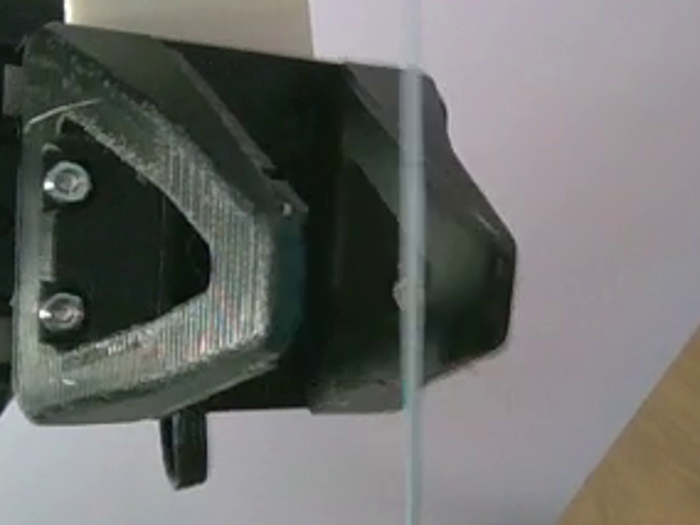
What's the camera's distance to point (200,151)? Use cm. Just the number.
12.6

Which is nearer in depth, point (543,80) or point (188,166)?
point (188,166)

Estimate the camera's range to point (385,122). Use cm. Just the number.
16.2

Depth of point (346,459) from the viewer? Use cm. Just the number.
75.9

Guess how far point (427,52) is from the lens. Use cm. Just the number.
71.3

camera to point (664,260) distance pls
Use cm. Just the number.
74.4

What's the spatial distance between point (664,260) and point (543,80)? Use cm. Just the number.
17.0

